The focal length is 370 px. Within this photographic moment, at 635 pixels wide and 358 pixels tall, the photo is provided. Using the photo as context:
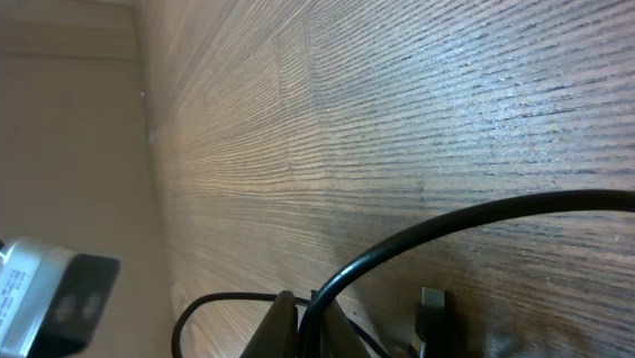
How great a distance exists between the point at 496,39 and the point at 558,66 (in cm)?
2.0

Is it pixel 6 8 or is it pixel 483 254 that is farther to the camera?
pixel 6 8

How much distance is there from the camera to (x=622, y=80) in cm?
8.3

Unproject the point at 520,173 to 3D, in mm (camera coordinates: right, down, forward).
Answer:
(58, -1, 105)

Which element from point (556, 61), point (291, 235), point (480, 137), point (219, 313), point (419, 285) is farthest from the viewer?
point (219, 313)

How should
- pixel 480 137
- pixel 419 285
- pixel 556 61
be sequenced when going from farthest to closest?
pixel 419 285 > pixel 480 137 > pixel 556 61

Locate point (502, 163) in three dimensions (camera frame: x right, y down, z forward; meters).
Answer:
(0.055, -0.005, 0.109)

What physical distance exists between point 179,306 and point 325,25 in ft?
2.079

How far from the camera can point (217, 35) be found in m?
0.308

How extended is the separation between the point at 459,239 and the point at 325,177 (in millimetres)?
82

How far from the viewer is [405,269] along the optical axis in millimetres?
150

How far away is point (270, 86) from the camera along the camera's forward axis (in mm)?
233

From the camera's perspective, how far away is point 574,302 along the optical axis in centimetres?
9.7

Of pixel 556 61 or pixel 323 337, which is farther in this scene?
pixel 556 61

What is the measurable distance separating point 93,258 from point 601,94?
0.182 meters

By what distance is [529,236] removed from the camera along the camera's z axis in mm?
105

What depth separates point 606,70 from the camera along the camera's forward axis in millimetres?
85

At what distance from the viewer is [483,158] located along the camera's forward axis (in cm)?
11.4

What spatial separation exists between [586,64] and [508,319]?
75 millimetres

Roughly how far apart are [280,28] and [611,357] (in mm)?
204

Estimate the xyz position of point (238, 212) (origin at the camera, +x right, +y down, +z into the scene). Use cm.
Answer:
(-6.8, 2.9, 31.4)

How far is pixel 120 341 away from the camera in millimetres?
718

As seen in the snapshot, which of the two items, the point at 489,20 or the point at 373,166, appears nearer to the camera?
the point at 489,20
